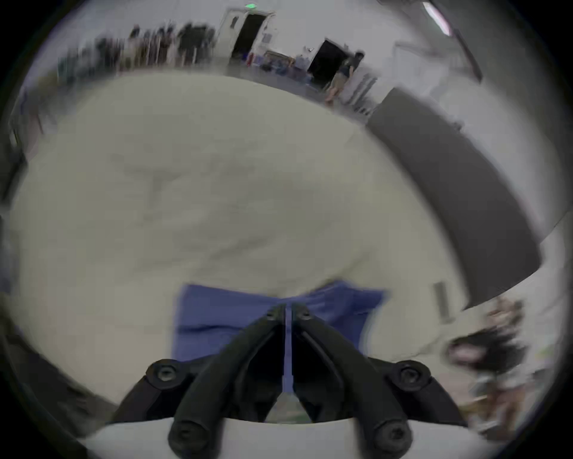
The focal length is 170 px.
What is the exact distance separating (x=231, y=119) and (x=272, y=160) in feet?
0.850

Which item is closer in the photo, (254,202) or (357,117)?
(254,202)

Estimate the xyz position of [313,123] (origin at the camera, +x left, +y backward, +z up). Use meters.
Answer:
(-0.128, -0.696, 0.501)

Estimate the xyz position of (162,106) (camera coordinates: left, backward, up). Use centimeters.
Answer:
(48.9, -42.8, 48.7)

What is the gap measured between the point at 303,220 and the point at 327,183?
6.60 inches

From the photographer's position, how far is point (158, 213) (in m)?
0.257

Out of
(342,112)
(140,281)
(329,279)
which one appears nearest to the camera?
(140,281)

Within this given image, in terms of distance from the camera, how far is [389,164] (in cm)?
76.3

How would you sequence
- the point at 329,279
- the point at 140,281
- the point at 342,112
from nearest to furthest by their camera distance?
the point at 140,281, the point at 329,279, the point at 342,112

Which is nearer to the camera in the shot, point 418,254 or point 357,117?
point 418,254

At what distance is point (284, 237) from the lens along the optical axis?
1.020 feet

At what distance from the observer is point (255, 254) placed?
0.917 feet

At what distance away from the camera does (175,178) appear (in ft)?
0.979

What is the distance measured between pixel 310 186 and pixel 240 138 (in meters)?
0.249

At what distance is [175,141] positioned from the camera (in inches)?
13.79

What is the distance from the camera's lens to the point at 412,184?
75.3 centimetres

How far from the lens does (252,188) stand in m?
0.349

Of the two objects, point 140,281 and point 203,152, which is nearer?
point 140,281

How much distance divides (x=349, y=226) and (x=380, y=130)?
3.872ft

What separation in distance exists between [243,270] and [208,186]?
185 mm

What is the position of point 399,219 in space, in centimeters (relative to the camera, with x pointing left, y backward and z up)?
(-37.5, -48.5, 3.4)

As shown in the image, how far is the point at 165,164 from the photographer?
30.5cm

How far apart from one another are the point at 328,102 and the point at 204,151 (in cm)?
469.4
